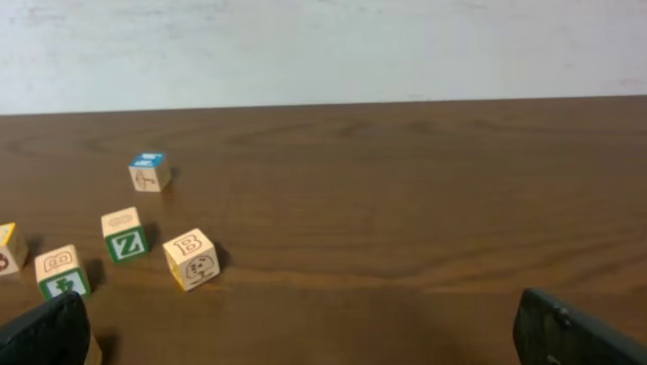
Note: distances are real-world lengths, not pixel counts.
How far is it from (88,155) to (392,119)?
1.253 ft

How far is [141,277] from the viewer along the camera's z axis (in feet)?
1.106

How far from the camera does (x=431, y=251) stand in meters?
0.356

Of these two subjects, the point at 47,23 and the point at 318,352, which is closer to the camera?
the point at 318,352

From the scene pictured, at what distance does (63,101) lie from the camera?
611 mm

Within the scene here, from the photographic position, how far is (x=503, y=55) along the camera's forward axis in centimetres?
56.0

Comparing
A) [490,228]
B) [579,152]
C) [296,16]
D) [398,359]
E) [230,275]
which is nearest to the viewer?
[398,359]

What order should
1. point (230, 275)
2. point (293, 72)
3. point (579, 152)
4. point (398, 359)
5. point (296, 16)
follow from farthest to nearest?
point (293, 72), point (296, 16), point (579, 152), point (230, 275), point (398, 359)

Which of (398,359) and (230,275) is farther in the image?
(230,275)

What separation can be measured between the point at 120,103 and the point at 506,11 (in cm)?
53.1

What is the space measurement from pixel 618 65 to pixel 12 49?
2.657 ft

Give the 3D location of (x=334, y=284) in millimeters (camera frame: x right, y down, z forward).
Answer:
(8, 76, 329)

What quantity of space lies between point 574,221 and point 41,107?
27.41 inches

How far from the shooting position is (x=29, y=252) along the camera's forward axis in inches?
14.32

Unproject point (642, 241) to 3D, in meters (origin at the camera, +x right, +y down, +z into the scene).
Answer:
(0.253, 0.047, 0.361)

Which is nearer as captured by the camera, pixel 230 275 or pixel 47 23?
pixel 230 275

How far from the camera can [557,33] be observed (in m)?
0.543

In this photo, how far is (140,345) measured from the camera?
28.4 cm

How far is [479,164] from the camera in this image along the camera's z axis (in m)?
0.465

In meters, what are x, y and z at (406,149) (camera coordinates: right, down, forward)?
(0.093, -0.037, 0.497)

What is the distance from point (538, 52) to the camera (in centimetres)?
55.6

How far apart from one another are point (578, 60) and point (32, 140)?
2.354ft

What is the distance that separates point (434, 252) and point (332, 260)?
8.2cm
